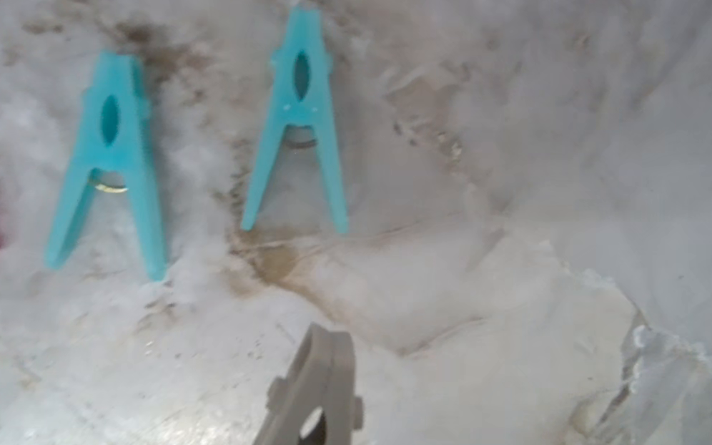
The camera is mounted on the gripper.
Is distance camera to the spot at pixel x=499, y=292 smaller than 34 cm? Yes
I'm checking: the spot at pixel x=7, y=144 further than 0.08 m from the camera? Yes
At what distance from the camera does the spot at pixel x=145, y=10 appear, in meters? 0.129 m
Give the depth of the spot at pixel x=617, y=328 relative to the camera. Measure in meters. 0.172 m
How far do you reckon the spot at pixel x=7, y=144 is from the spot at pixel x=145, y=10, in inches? 2.0 in
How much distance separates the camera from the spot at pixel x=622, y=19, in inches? 6.0 in
